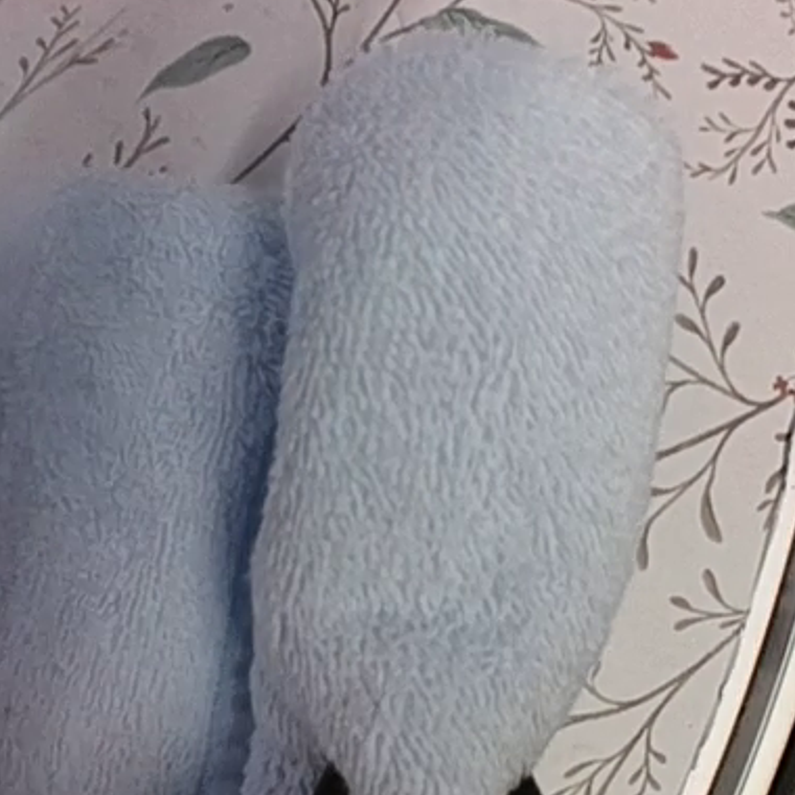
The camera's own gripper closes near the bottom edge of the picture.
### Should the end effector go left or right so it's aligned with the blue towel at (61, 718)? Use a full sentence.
Compared with the jaws, the blue towel at (61, 718) is off to the left.

